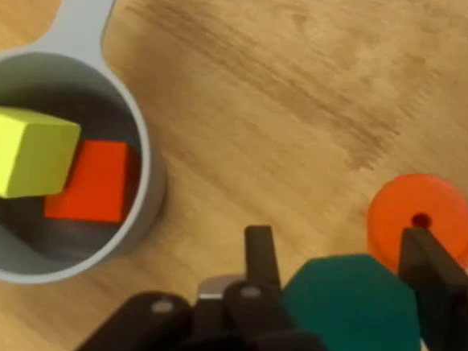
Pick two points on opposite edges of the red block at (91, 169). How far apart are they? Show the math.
Real size ≈ 3.3 cm
Endpoints: (88, 221), (93, 140)
Size in pixels = √((93 - 88)² + (221 - 140)²) = 81 px
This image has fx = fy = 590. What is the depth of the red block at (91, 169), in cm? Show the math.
Distance = focal length · real size / size in pixels = 590 · 3.3 / 81 = 24.0 cm
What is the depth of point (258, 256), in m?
0.144
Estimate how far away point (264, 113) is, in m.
0.266
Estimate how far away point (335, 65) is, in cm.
26.5
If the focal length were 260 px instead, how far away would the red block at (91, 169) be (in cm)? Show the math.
Distance = focal length · real size / size in pixels = 260 · 3.3 / 81 = 10.6 cm
